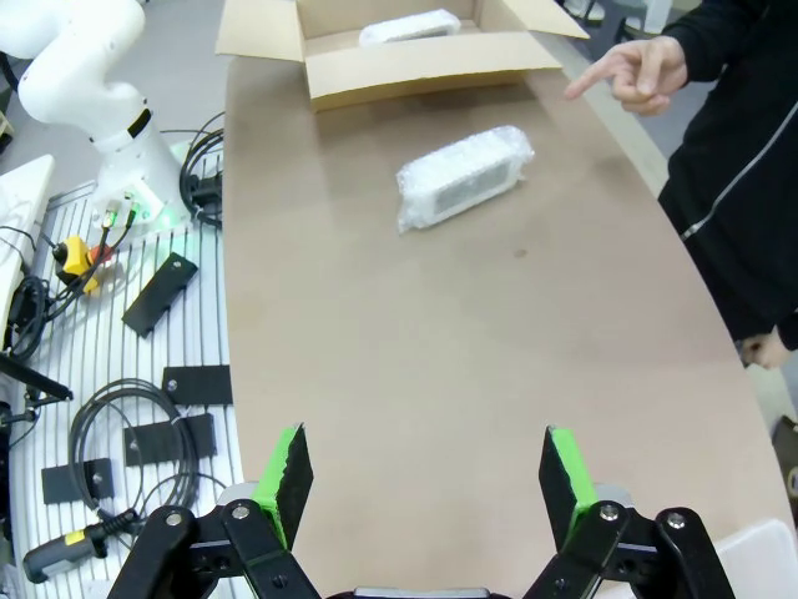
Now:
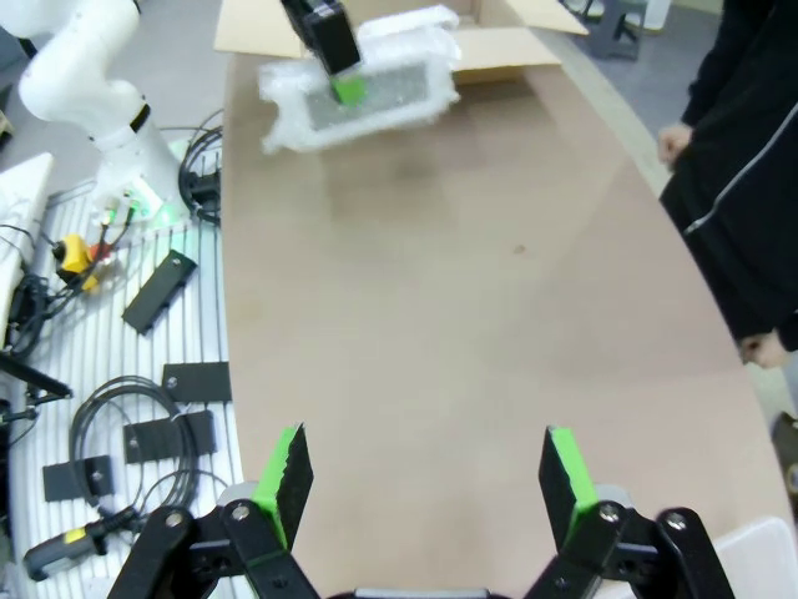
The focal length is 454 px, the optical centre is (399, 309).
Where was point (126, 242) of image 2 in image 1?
[127, 245]
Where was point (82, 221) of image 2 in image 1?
[83, 223]
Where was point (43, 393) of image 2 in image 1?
[42, 395]
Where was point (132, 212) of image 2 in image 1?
[133, 215]
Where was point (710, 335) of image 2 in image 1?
[710, 338]
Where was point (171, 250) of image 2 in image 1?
[172, 252]
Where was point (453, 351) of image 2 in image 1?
[454, 354]
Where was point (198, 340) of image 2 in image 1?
[199, 343]
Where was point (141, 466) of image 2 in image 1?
[141, 468]
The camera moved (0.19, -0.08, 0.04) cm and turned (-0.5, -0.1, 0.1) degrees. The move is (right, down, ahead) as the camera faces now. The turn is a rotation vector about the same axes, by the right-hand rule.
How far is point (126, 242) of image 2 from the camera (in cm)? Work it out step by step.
Same point in image 1: (127, 245)
Lens distortion: too large to triangulate
Estimated depth ≈ 72.8 cm
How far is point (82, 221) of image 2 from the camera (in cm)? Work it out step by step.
Same point in image 1: (83, 223)
Lens distortion: too large to triangulate
Estimated depth ≈ 78.2 cm
